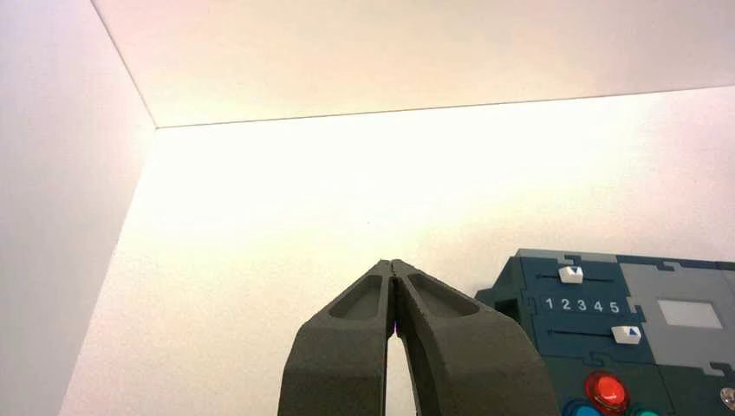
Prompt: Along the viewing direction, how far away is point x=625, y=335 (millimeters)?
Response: 323 millimeters.

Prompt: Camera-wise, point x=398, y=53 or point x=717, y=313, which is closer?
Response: Point x=717, y=313.

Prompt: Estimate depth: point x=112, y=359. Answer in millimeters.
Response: 410 millimeters.

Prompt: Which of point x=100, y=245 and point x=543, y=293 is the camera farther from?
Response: Point x=100, y=245.

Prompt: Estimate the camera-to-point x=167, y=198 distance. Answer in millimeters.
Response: 550 millimeters.

